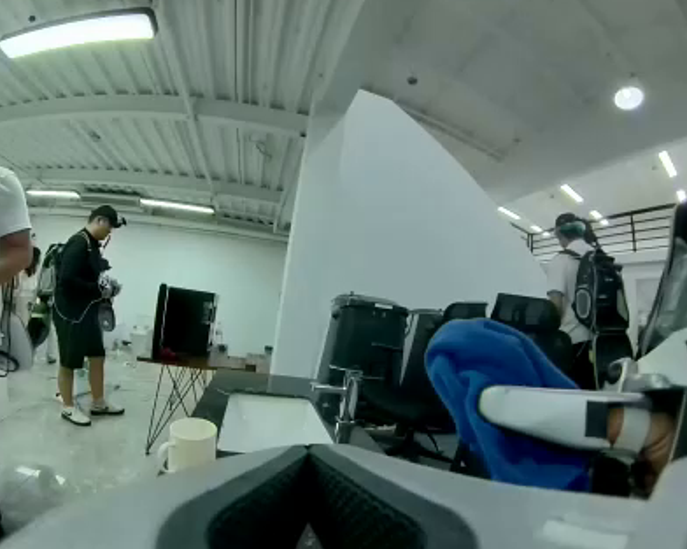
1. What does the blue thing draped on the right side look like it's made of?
It looks like soft, fuzzy fabric, similar to a towel or fleece.
2. Checking: how far is the spot at [111, 416] from my camera right now?
Close to 160 cm.
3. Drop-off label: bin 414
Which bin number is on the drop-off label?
The label says bin 414.
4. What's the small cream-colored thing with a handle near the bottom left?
It's a mug.
5. What is the range offset of the spot at [165, 197] behind the spot at [207, 144]?
It's 131 cm farther away.
6. Can you measure the spot at [116, 386] to the mug seen at [188, 444]?
317 cm
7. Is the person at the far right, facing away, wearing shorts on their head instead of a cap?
No, they have a cap on their head.
8. How far does the camera sit from the mug seen at [188, 444]?
Roughly 34 cm.
